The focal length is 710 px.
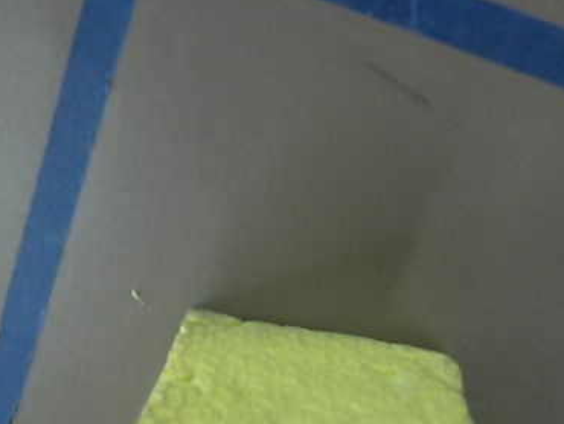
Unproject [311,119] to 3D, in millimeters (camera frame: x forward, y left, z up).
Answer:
(143, -6, 18)

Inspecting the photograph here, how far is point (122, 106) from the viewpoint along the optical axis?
0.475 ft

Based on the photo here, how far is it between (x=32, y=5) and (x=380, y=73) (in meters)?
0.07

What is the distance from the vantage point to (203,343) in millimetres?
143

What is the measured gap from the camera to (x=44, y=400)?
168mm

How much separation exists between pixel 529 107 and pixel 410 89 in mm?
22

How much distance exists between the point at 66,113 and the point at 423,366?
0.300ft

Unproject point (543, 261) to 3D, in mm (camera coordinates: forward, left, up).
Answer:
(148, -53, -10)

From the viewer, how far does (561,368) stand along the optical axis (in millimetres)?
155

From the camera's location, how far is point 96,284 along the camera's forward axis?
0.16 metres

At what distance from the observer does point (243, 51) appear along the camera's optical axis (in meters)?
0.14

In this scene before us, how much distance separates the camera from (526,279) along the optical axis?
14.9cm

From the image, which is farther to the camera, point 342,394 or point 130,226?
point 130,226

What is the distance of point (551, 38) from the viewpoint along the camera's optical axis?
135 millimetres

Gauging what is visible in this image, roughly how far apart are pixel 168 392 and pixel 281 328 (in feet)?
0.12

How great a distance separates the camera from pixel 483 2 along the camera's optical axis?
134 mm

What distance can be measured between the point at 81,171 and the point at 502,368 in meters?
0.10

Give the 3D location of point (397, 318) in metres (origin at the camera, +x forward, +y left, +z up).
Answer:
(0.154, -0.025, -0.023)

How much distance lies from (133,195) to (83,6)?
0.04m
